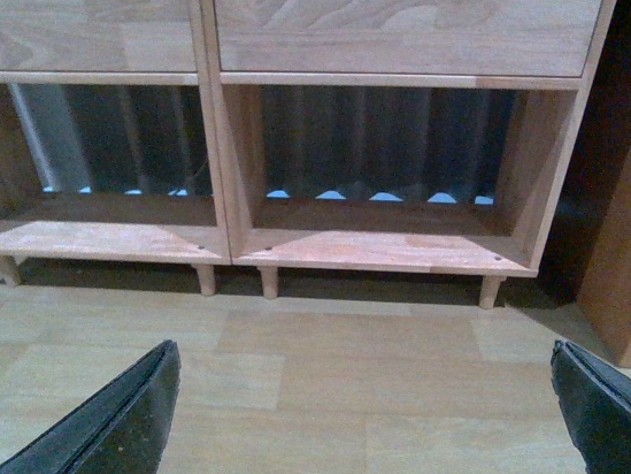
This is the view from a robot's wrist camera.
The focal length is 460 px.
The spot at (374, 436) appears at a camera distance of 678 mm.
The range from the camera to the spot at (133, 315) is 924 mm.
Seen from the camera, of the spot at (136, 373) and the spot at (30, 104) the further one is the spot at (30, 104).
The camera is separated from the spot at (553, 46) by 671 mm.
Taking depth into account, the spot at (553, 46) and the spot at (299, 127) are 544 mm apart.
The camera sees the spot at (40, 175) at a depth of 1159 mm.
